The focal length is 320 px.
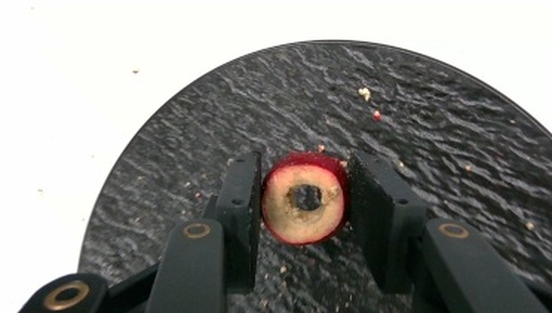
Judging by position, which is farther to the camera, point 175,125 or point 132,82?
point 132,82

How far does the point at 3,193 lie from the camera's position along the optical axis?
0.20 meters

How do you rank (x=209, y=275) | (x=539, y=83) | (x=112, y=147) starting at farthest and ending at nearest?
(x=112, y=147), (x=539, y=83), (x=209, y=275)

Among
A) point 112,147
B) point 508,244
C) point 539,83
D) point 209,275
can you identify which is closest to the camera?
point 209,275

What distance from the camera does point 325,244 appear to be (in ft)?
0.44

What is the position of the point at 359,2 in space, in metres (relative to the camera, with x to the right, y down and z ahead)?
(0.042, -0.077, 0.160)

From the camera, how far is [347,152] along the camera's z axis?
0.441 feet

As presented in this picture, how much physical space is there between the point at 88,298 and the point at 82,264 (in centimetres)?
11.2

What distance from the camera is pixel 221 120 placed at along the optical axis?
0.15 m

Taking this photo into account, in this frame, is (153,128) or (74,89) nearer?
(153,128)

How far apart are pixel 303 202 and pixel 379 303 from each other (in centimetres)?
6.6

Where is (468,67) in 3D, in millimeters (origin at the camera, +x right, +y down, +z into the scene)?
(85, -39, 140)

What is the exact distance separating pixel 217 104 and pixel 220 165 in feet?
0.09

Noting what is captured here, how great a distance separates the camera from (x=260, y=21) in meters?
0.17

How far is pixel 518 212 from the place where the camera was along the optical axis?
11.1 cm

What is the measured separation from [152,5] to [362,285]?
19.3cm

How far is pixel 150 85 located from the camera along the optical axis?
18.4cm

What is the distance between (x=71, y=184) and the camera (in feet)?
0.61

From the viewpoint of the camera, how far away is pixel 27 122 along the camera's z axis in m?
0.20

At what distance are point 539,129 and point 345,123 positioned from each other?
0.07 metres

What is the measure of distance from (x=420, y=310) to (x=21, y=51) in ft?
0.90

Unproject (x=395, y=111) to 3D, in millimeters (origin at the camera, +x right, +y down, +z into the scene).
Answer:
(48, -18, 128)

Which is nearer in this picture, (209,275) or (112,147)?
(209,275)
